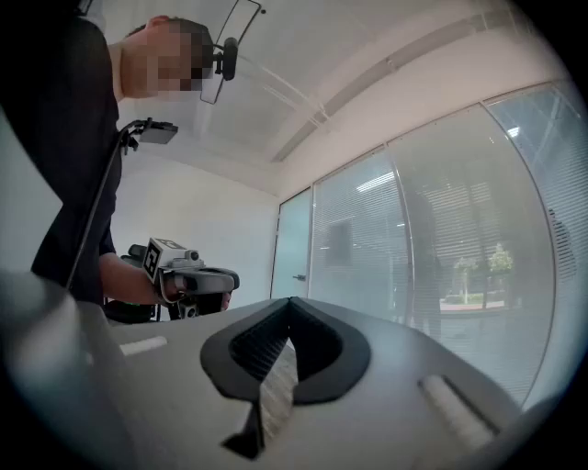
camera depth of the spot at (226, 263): 180 cm
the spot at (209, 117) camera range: 155 cm
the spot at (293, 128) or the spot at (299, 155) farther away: The spot at (299, 155)
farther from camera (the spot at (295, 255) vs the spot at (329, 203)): The spot at (295, 255)
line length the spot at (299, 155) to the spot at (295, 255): 167 cm
